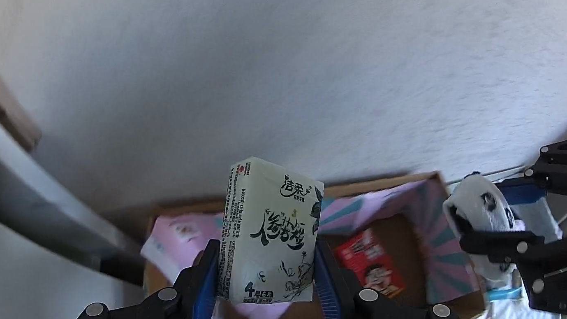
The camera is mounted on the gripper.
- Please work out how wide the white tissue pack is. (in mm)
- 41 mm
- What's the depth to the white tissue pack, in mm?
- 101 mm
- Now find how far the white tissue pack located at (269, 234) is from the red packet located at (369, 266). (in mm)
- 187 mm
